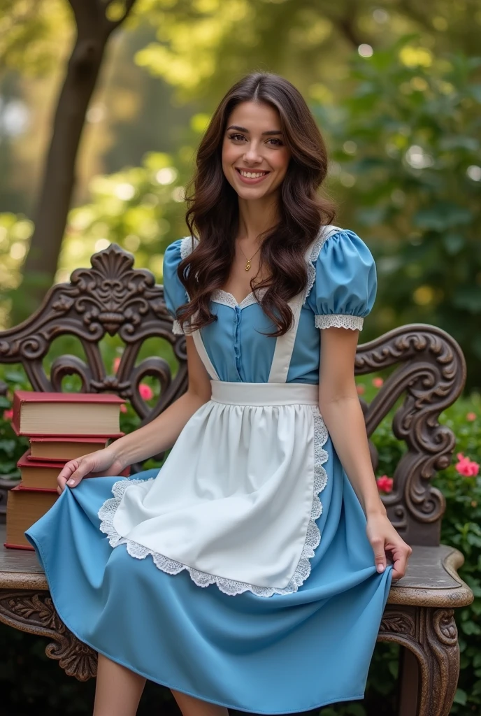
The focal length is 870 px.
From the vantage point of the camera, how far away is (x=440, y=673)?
216cm

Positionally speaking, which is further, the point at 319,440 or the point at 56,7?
the point at 56,7

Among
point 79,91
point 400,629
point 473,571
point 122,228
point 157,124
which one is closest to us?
point 400,629

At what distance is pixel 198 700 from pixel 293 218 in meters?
1.23

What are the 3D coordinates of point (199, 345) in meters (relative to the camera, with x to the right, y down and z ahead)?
(-0.11, -0.04, 2.44)

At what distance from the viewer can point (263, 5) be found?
7.47 meters

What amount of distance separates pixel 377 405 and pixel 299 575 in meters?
0.83

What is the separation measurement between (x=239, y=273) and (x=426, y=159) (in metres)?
3.59

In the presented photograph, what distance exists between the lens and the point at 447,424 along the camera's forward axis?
3086 millimetres

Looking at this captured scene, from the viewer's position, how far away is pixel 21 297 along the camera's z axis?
4.38 metres

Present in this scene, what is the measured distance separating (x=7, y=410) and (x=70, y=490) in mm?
780

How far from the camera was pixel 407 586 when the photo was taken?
85.1 inches

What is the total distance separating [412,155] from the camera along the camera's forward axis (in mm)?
5656

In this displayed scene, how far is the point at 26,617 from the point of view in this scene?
2256 millimetres

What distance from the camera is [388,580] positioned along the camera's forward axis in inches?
80.4

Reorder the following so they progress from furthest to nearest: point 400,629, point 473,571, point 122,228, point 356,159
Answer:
point 122,228 > point 356,159 > point 473,571 > point 400,629

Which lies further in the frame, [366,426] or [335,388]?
[366,426]

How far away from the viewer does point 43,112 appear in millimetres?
21391

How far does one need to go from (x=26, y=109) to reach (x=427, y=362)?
20.9m

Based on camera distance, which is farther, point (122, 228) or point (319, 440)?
point (122, 228)

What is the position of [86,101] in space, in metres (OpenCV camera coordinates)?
(-0.93, -1.55, 5.27)

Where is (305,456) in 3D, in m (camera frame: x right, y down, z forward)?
(0.17, 0.26, 2.26)

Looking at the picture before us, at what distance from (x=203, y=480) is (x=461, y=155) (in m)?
3.75
